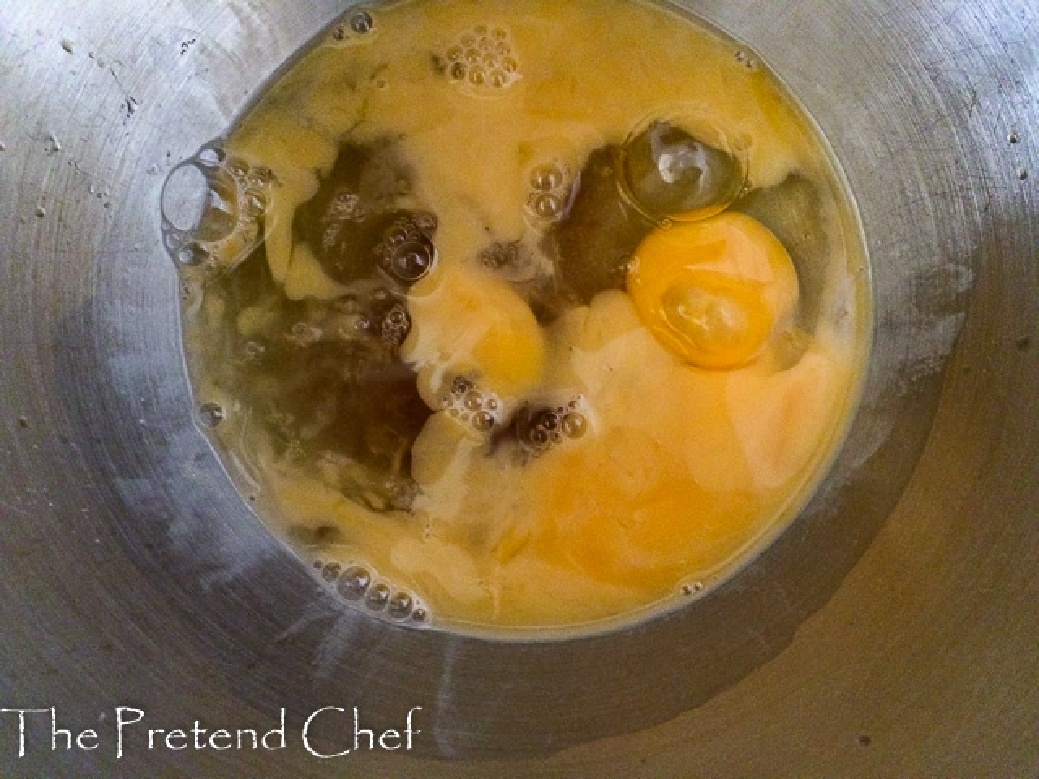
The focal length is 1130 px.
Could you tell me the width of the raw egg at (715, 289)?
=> 4.0 cm
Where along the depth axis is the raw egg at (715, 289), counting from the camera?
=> 26.4 cm
